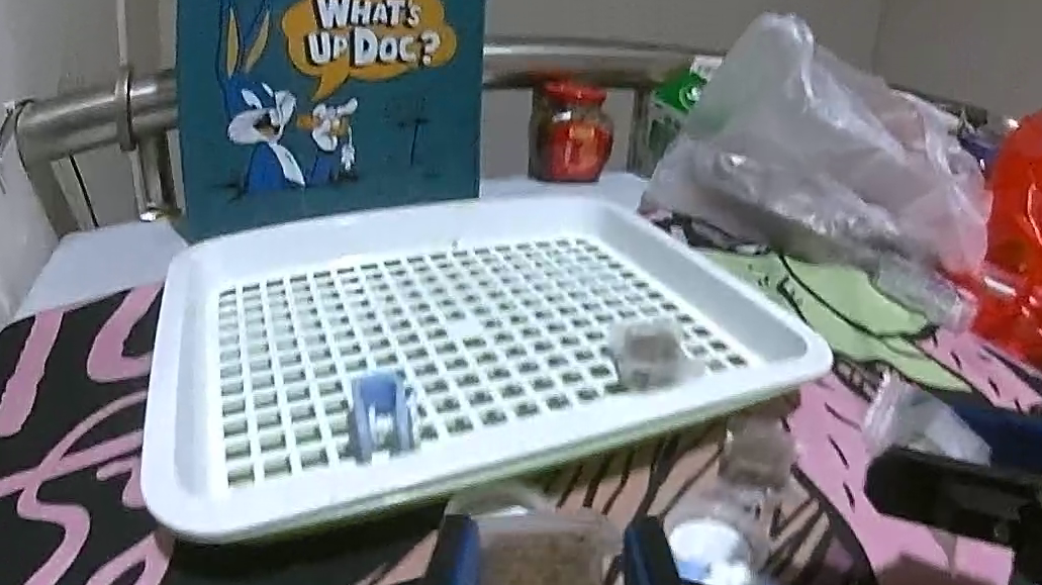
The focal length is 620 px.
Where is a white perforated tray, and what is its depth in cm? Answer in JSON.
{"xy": [187, 377], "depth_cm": 25.0}
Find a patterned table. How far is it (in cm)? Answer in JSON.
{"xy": [54, 497], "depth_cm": 20.8}
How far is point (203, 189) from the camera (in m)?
0.429
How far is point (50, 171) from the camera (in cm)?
46.5
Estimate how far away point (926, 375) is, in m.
0.355
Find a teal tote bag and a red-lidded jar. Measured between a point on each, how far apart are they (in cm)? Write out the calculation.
Teal tote bag: pixel (333, 62), depth ≈ 43.8 cm
Red-lidded jar: pixel (570, 127), depth ≈ 59.4 cm
Difference in the image plane ≈ 19.7 cm
Depth difference = 59.4 − 43.8 = 15.6 cm
Total distance = √(difference in the image plane² + depth difference²) = √(19.7² + 15.6²) = 25.1 cm
